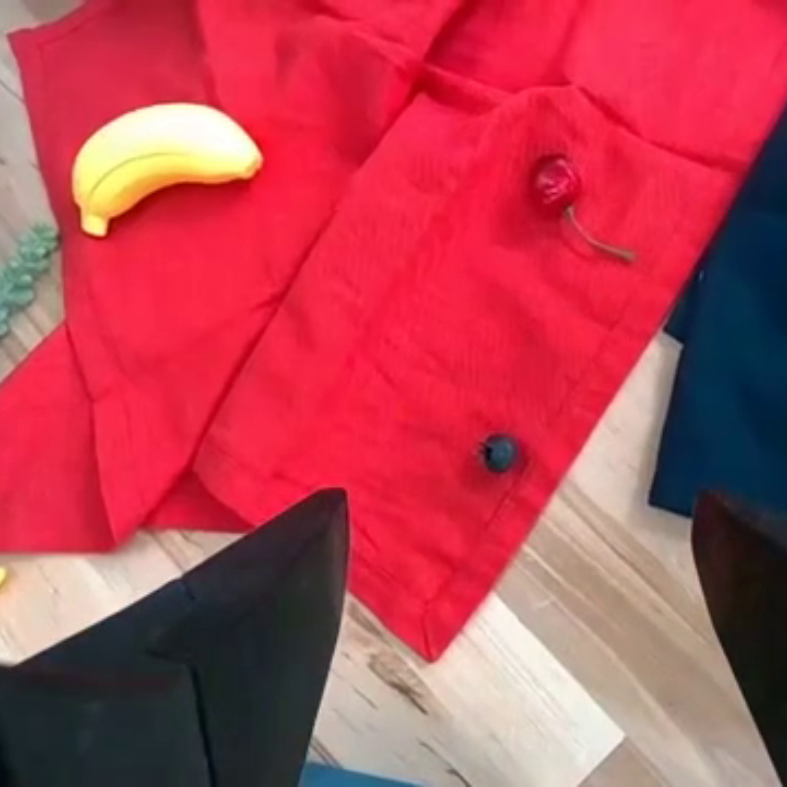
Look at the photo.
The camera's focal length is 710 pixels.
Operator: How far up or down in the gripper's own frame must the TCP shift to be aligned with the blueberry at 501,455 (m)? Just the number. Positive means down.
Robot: 0.06
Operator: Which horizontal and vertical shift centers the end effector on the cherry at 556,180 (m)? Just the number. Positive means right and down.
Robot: 0.03, -0.04
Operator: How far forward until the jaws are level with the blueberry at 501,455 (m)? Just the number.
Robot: 0.15
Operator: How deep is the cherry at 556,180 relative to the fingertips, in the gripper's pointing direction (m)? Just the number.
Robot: 0.20
